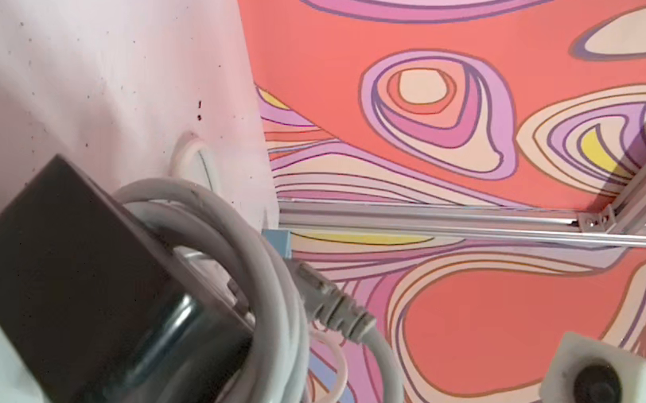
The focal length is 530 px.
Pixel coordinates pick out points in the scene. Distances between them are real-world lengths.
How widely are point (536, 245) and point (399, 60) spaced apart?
388 millimetres

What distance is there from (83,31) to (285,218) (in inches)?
27.02

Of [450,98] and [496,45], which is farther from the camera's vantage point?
[450,98]

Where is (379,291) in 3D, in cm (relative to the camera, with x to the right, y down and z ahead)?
(6.8, 11.8, 82.6)

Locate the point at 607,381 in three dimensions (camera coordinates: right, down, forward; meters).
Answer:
(0.090, 0.055, 0.217)

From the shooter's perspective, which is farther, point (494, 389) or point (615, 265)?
point (615, 265)

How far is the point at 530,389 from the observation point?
77.1 cm

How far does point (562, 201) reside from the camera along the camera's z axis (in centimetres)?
84.1

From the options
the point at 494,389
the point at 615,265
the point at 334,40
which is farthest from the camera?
the point at 615,265

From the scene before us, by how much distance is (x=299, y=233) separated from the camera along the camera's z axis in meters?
0.865

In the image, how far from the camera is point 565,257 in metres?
0.856

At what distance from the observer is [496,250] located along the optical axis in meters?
0.859

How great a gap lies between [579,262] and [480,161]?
8.27 inches

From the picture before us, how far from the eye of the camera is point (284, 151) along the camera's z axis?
2.393 feet

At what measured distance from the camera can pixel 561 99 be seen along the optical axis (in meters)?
0.661

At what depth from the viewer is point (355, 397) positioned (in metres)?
0.758

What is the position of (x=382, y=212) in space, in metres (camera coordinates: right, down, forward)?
(0.077, 0.013, 0.857)

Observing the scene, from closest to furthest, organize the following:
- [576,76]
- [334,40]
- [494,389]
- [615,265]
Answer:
[334,40] → [576,76] → [494,389] → [615,265]

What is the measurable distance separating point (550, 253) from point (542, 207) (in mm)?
61

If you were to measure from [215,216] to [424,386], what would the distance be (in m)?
0.681

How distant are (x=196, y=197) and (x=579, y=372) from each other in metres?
0.159

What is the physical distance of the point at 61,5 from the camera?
0.154 m
